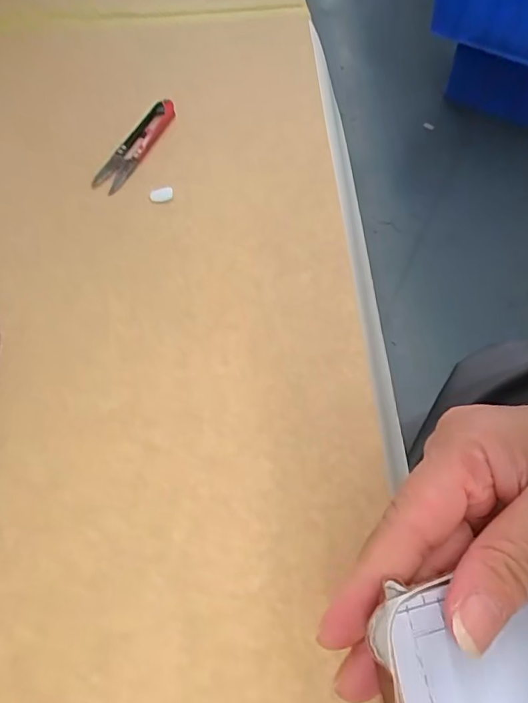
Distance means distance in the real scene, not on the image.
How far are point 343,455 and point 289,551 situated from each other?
2.33 inches

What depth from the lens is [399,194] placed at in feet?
5.02

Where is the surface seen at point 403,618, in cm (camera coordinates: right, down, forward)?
(4.3, 8.3, 15.5)

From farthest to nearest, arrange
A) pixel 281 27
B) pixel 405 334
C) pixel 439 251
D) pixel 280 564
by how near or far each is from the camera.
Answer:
1. pixel 439 251
2. pixel 405 334
3. pixel 281 27
4. pixel 280 564

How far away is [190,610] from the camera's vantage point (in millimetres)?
248

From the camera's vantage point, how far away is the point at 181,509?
0.895 ft

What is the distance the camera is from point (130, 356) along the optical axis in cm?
31.8

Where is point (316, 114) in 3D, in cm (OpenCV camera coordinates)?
(4.3, -19.7, 41.5)

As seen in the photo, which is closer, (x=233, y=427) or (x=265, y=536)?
(x=265, y=536)

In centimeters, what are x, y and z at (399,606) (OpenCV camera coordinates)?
(4.2, 8.0, 15.7)

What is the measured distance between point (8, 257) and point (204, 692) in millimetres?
299

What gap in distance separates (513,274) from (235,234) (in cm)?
130.4

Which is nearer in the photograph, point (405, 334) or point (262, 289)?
point (262, 289)

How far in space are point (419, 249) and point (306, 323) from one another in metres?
1.15

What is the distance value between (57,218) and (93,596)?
26.0 centimetres

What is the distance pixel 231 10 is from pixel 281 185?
24.4 centimetres

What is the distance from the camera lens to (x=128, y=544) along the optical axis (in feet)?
0.87

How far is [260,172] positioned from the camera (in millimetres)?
379

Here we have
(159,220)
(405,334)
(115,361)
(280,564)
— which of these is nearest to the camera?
(280,564)

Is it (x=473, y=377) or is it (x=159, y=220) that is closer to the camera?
(x=159, y=220)

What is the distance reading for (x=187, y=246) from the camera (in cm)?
35.0

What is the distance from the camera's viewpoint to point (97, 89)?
1.452ft

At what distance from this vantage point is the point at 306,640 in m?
0.24
